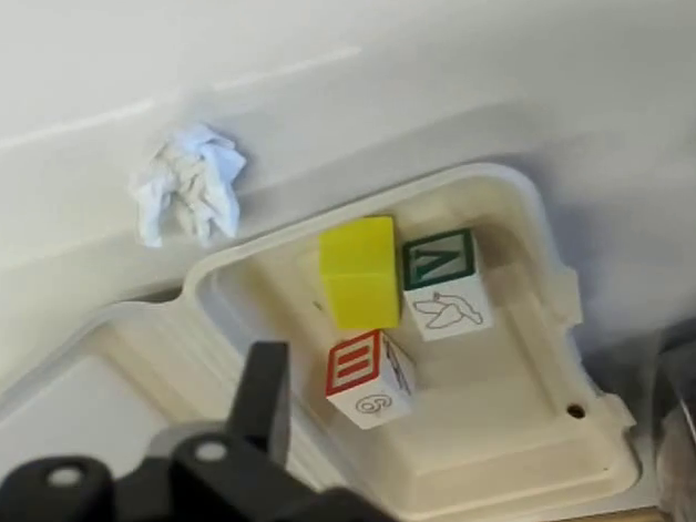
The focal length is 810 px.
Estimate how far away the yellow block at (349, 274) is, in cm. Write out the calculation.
Real size: about 3.3 cm
Edge pixels: (320, 276), (400, 271)
Size in pixels = sqrt((400 - 320)^2 + (276 - 271)^2) = 80 px
Depth = focal length * real size / size in pixels = 810 * 3.3 / 80 = 33.4 cm
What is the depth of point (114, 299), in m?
0.369
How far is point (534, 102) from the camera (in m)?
0.298
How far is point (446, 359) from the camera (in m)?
0.393
